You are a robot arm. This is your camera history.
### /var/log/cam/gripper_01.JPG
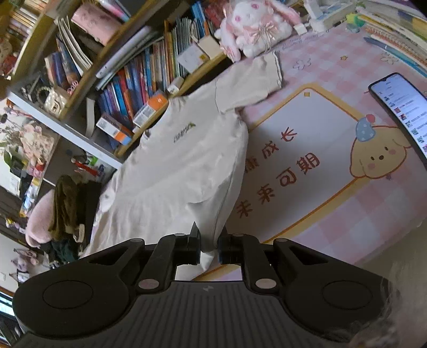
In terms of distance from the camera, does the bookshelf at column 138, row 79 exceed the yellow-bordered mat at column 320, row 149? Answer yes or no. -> Yes.
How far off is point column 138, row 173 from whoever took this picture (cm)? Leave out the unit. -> 57.7
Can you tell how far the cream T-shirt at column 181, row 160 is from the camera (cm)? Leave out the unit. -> 44.3
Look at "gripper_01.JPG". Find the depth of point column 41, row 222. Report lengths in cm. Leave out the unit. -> 66.2
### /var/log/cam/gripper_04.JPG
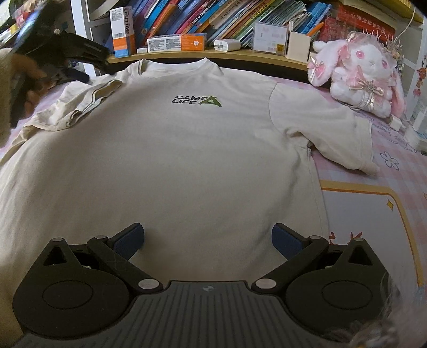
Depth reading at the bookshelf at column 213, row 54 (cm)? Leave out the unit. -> 40.2
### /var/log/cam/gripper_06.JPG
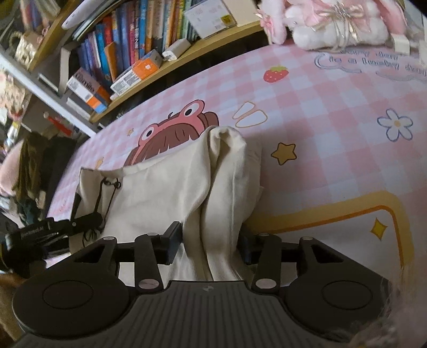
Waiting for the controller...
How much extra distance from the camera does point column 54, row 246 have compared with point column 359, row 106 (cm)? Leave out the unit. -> 5.7
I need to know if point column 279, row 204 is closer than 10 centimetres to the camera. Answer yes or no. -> No.
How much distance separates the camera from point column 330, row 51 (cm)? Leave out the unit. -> 20.0
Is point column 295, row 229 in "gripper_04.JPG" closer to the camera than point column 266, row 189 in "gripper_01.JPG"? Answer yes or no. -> Yes.
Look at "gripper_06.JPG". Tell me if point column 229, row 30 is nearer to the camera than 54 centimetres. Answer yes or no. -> Yes.
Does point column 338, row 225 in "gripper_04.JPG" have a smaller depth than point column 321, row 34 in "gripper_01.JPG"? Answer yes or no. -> Yes.
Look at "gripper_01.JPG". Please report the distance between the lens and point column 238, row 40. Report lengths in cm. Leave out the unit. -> 43.7
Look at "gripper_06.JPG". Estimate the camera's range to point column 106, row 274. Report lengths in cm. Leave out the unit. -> 5.6
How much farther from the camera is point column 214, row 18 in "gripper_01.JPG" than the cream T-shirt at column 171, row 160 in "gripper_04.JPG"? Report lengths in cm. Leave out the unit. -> 28.3
